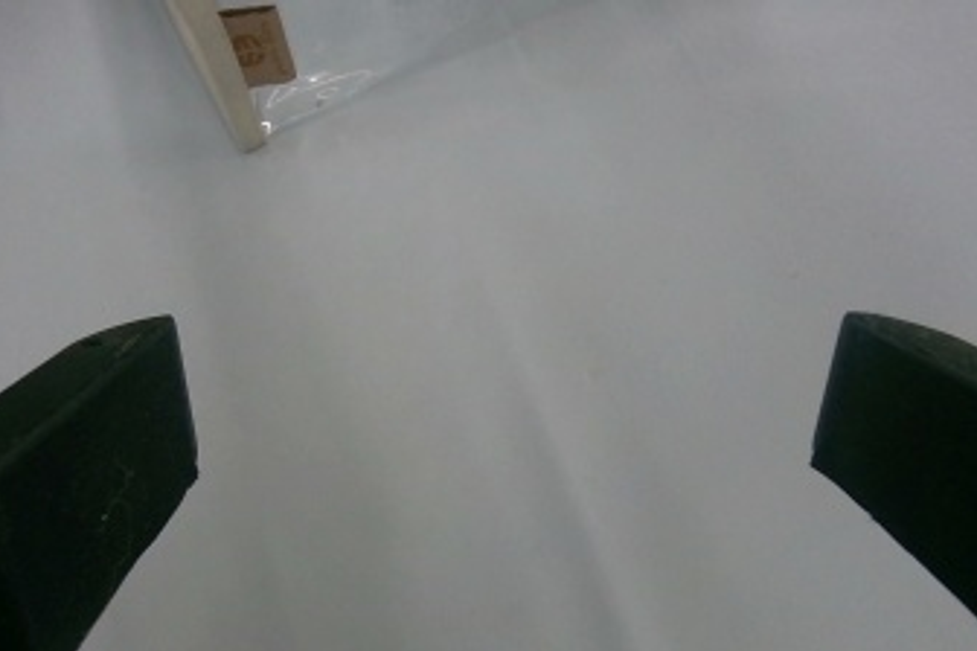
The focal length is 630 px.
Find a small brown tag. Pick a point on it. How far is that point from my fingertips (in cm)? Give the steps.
Where the fingertips would meet: at (507, 396), depth ≈ 11.2 cm
Small brown tag: at (277, 68), depth ≈ 21.3 cm
Forward = object depth − fingertip depth = 21.3 − 11.2 = 10.1 cm
Right of the fingertips ≈ -7.0 cm
Down from the fingertips ≈ -10.4 cm
Distance = √(forward² + right² + down²) = √(10.1² + (-7.0)² + (-10.4)²) = 16.1 cm
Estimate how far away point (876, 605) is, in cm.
19.2
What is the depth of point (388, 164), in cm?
23.9
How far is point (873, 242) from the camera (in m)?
0.223
